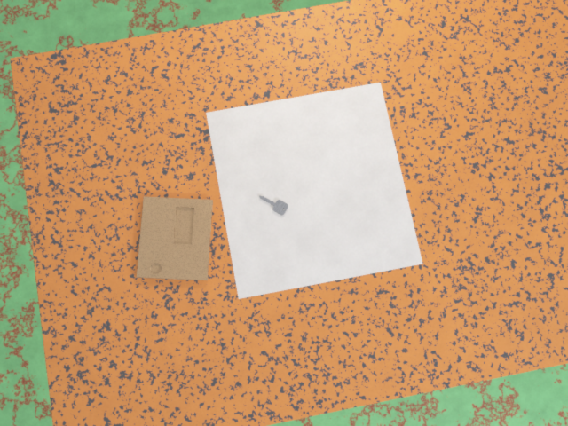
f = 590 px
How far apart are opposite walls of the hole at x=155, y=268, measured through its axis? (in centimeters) roughly 2.0 centimetres
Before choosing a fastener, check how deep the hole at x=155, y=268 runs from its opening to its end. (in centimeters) roughly 0.3 centimetres
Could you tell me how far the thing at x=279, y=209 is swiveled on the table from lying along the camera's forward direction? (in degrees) roughly 66 degrees
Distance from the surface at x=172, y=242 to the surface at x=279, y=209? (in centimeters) roughly 20.3 centimetres
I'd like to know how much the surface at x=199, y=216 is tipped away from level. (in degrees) roughly 1 degree
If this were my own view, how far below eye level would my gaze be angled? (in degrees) roughly 79 degrees
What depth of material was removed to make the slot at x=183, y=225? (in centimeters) roughly 0.4 centimetres
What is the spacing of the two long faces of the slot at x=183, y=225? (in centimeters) roughly 3.3 centimetres
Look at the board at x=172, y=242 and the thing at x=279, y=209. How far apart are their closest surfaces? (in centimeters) roughly 8.6 centimetres
